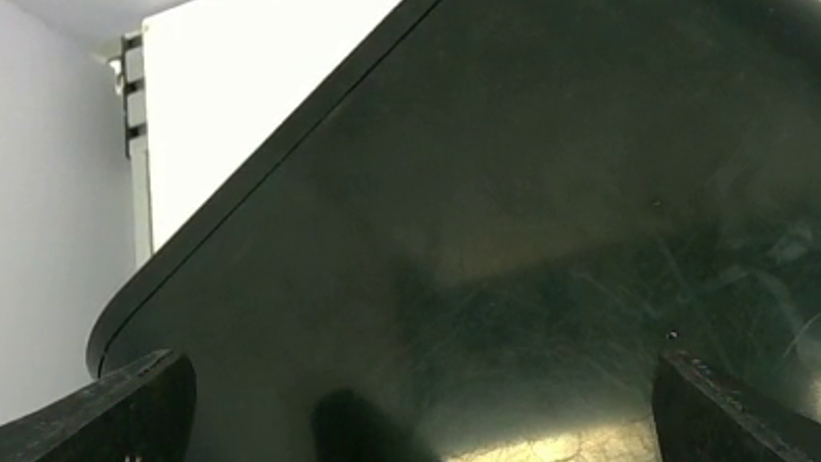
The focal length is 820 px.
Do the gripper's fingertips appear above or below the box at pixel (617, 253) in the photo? Below.
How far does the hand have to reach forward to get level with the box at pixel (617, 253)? 24 mm.
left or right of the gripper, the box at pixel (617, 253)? Right.
